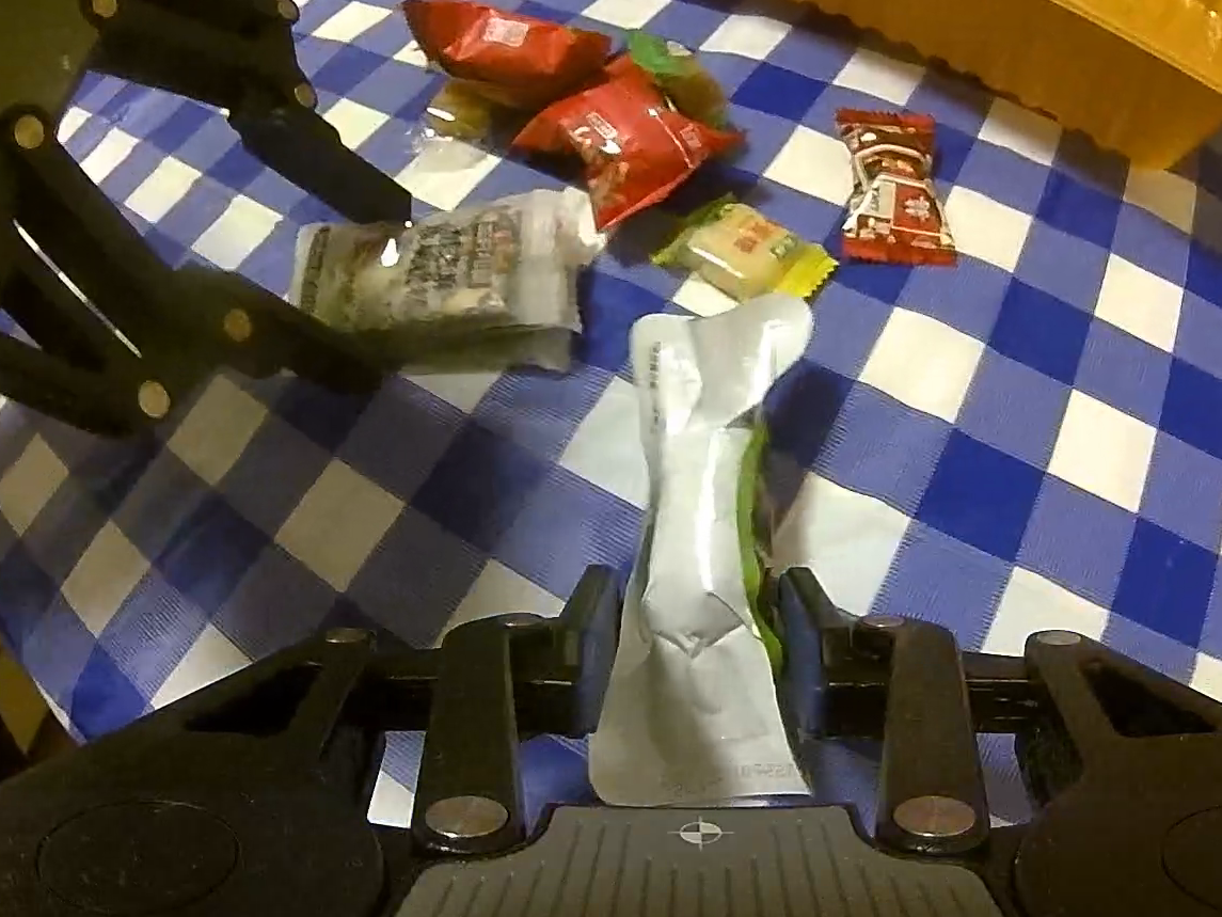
Rotating the picture 90 degrees counterclockwise, which would sit farther left, the yellow candy at (744, 254) or the silver pouch?
Answer: The yellow candy.
Suppose you skip the yellow candy at (744, 254) except when it is farther from the camera than the silver pouch. Do you skip the yellow candy at (744, 254)?
Answer: No.
If the brown bar and the silver pouch swapped places, on which side of the brown bar would the silver pouch then be in the image, left or right?
Answer: Right.
Viewed upside down, would the brown bar look higher in the photo than the silver pouch?
Answer: No.
If the goal is to get the brown bar nearer the photo's vertical midline, should I tap its left or right side?
Answer: Right.
